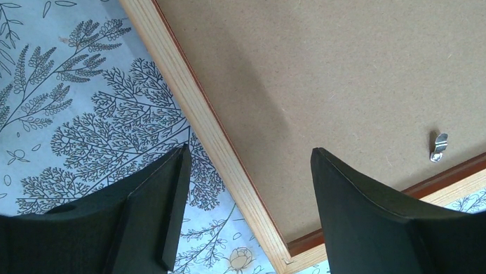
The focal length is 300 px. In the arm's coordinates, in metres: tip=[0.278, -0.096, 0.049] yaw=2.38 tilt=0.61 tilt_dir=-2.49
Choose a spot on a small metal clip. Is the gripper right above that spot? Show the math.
Small metal clip: pixel (442, 138)
Going straight down, the gripper lands at: (246, 130)
Gap right in the picture ≈ 0.127 m
Gap up in the picture ≈ -0.009 m
Picture right, in the arm's axes = (cos(yaw), sin(yaw)) = (cos(2.38), sin(2.38)) = (-0.724, 0.690)
Picture up, in the arm's axes = (-sin(yaw), cos(yaw)) = (-0.690, -0.724)
Move = gap right × picture right + gap up × picture up = 0.127 × (-0.724, 0.690) + (-0.009) × (-0.690, -0.724) = (-0.086, 0.094) m
New position = tip + move = (0.278, -0.096) + (-0.086, 0.094) = (0.192, -0.002) m
Length of the move = √((-0.086)² + 0.094²) = 0.127 m
Lined up (within 0.02 m)? 0.127 ≥ 0.02, so no
